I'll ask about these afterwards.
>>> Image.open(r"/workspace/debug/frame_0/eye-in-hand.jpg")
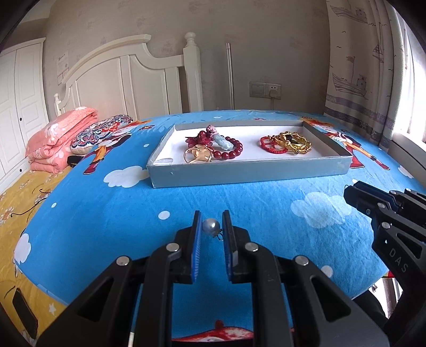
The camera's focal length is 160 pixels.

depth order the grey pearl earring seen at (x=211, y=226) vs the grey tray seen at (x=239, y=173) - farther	the grey tray
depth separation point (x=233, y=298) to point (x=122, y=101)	81 cm
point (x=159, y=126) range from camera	44 cm
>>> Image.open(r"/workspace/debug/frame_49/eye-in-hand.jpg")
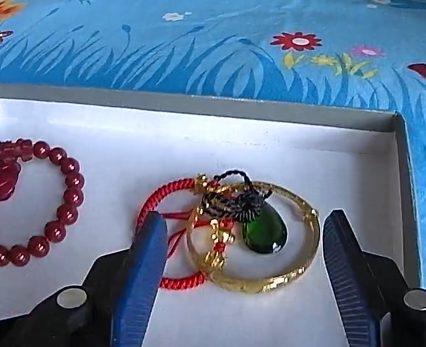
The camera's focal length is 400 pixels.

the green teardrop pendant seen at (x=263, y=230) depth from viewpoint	18 cm
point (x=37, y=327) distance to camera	7 cm
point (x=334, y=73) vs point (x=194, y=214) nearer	point (x=194, y=214)
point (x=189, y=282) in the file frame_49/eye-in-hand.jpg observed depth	18 cm
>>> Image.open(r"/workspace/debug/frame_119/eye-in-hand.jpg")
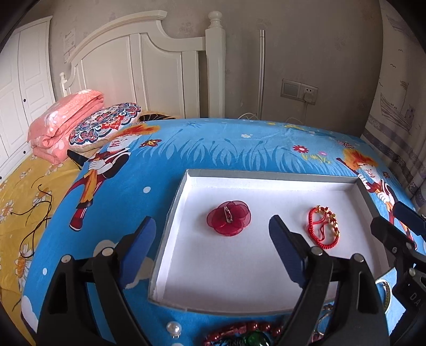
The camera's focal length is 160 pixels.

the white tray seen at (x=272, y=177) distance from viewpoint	22 cm
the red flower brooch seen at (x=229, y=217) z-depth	17 cm
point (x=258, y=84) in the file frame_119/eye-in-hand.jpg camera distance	65 cm
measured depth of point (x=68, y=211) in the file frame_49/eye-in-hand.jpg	20 cm
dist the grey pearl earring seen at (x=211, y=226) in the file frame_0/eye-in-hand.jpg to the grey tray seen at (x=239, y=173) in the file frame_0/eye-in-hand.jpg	9 cm
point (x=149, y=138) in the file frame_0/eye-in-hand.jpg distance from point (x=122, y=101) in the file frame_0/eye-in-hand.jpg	80 cm
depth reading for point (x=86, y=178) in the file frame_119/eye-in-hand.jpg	26 cm
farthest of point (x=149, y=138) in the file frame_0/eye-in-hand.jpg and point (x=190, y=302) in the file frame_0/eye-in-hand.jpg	point (x=149, y=138) in the file frame_0/eye-in-hand.jpg
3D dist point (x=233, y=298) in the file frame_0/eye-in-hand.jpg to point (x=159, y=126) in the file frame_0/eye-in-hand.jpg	44 cm
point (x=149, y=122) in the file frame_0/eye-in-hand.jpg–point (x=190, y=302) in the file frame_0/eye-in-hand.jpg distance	49 cm
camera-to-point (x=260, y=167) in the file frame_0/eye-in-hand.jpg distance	19 cm
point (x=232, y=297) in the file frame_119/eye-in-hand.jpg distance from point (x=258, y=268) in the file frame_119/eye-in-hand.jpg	4 cm
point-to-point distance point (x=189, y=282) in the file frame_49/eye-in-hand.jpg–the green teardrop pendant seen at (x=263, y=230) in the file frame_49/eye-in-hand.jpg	4 cm
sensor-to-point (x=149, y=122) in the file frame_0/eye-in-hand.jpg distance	47 cm
